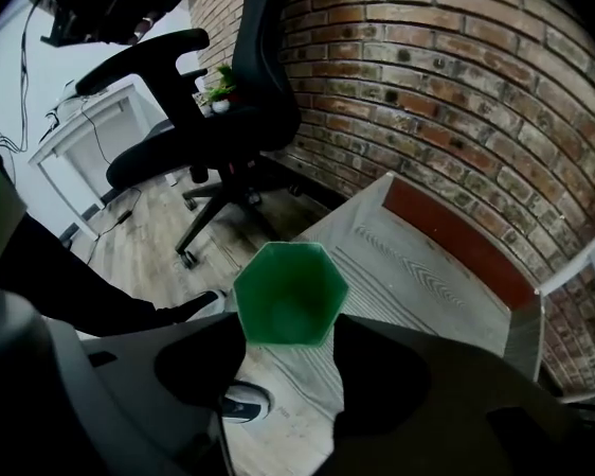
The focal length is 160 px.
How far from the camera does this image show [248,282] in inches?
3.85

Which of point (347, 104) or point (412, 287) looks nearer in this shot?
point (412, 287)

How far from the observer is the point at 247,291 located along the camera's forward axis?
0.318 feet

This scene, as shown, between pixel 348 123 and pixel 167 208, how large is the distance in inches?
42.12

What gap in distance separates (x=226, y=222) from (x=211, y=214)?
0.12 metres

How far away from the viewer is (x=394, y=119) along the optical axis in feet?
1.14

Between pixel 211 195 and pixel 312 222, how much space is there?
19.43 inches

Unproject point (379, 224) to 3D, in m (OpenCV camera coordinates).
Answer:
(0.130, -0.022, 0.239)

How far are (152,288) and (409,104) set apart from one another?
1.08 meters

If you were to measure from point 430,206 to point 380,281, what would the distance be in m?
0.14

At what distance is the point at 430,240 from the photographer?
217mm

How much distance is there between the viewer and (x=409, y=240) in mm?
219

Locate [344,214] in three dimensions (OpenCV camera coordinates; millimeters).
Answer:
(53, -26, 176)

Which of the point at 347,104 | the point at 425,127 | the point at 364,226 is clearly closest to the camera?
the point at 364,226

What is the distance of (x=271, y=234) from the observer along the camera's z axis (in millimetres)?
565

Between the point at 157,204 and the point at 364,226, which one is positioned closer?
the point at 364,226

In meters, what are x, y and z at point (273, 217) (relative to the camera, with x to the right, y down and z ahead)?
(-0.111, -0.094, 0.737)

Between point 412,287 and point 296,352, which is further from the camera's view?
point 412,287

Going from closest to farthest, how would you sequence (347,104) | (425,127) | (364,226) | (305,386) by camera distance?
(305,386), (364,226), (425,127), (347,104)

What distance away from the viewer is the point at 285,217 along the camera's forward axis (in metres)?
0.73

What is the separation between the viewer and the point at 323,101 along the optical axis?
1.507 ft

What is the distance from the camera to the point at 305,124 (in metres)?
0.58

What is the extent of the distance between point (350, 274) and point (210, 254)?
60.4 centimetres
